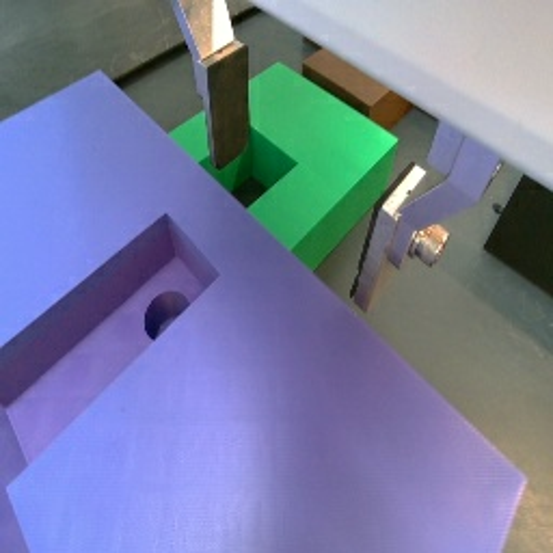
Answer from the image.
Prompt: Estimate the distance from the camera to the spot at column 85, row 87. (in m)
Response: 0.178 m

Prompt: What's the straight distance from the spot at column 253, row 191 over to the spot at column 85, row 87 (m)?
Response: 0.103 m

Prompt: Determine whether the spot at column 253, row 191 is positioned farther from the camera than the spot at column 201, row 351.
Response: Yes

